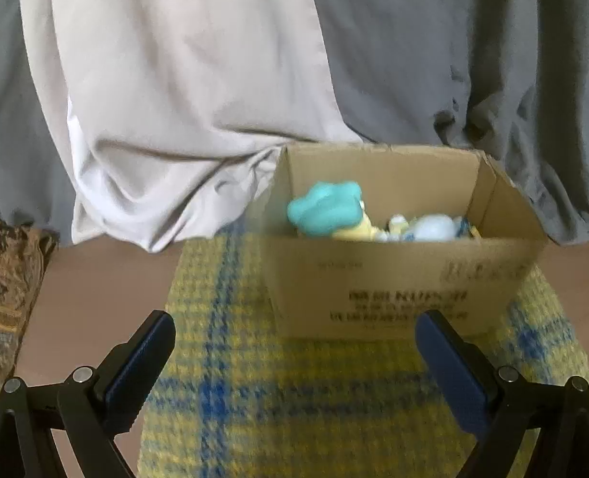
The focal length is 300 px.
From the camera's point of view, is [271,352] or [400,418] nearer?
[400,418]

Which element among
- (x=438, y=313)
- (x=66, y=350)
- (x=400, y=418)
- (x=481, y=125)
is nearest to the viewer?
(x=438, y=313)

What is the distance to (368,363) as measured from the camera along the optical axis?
27.5cm

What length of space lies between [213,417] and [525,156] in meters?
0.597

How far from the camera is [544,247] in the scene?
17.2cm

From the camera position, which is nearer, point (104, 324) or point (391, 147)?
point (391, 147)

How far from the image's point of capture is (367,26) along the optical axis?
0.320 meters

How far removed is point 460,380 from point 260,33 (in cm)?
39.0

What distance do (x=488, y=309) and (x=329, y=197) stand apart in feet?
0.645

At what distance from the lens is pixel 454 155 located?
28.2 cm

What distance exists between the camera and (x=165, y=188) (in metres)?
0.405

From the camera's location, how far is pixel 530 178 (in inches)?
15.28

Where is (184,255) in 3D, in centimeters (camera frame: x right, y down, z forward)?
(-16.3, 2.5, 41.7)

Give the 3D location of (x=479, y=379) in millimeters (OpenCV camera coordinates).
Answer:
(51, 39, 63)

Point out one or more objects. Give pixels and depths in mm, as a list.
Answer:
- teal toy (327, 210): 285 mm
- open cardboard box (395, 287): 220 mm

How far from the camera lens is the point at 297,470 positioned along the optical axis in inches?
7.91

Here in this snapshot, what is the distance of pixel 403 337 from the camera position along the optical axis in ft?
0.917

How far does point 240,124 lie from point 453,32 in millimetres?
362
